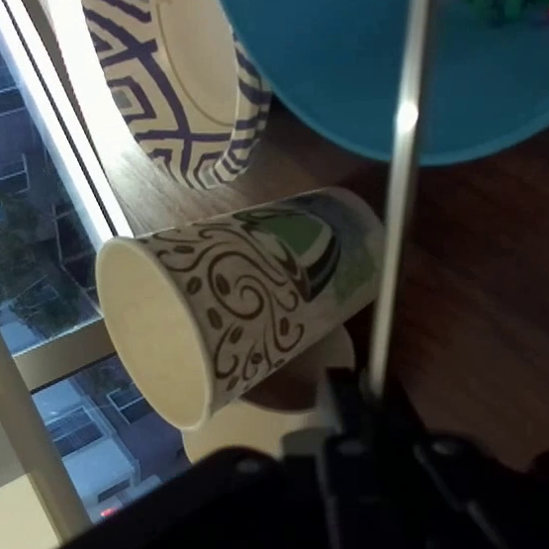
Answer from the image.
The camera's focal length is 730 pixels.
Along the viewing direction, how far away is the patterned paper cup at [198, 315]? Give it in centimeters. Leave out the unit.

26.4

